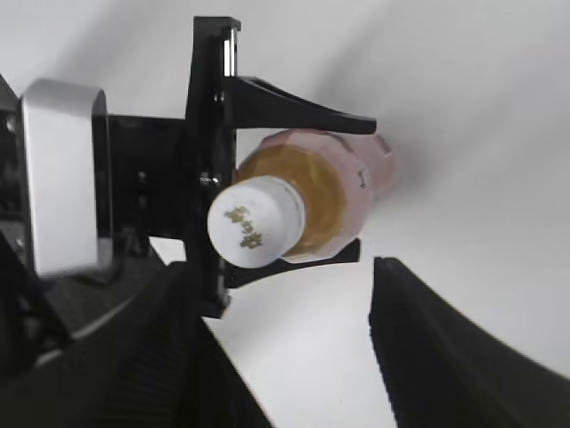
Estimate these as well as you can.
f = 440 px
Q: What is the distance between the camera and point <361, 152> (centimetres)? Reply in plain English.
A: Around 22.9 cm.
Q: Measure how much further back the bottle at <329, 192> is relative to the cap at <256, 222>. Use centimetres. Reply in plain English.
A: The bottle at <329, 192> is 3.0 cm farther back.
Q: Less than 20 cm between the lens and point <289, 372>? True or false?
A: false
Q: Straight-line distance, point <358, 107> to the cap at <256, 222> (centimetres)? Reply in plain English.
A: About 23.2 cm apart.
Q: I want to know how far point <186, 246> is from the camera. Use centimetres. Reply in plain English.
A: About 22.0 cm.
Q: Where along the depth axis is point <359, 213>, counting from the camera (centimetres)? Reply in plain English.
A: It's about 18.7 cm away.
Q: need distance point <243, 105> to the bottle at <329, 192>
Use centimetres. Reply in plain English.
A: 6.2 cm
